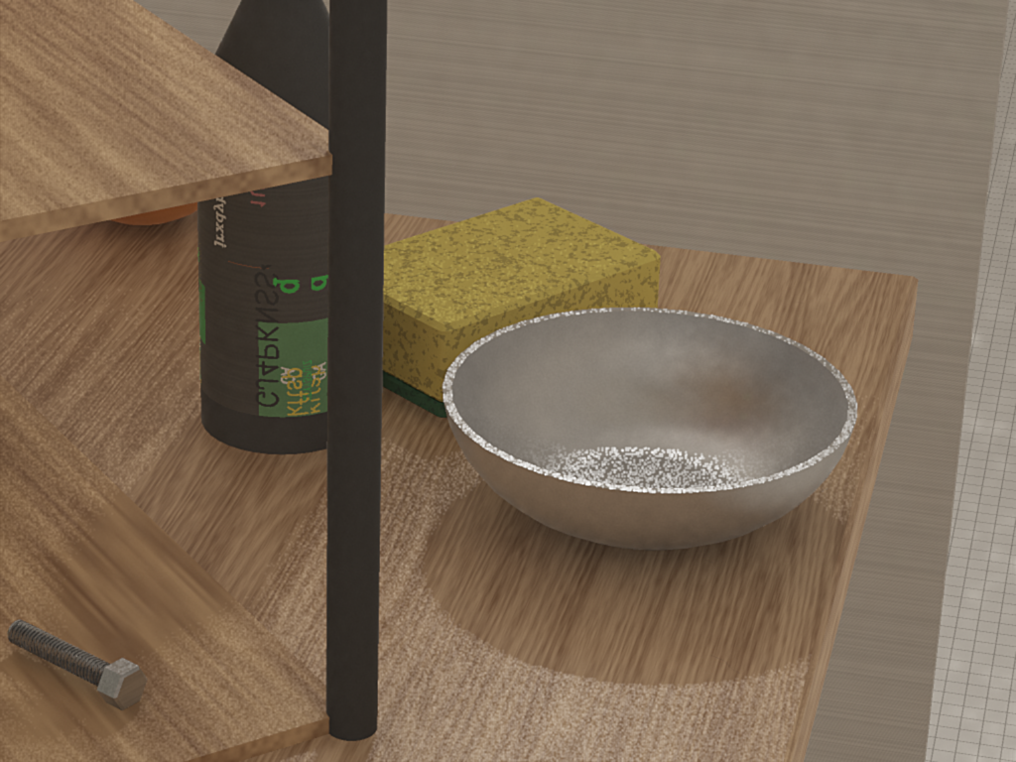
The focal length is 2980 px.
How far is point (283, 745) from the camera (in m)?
0.89
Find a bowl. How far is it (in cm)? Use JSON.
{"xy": [648, 424], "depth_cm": 106.7}
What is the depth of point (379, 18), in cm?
79.4
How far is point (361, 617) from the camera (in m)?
0.87
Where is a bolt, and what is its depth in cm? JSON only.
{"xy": [108, 678], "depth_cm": 88.8}
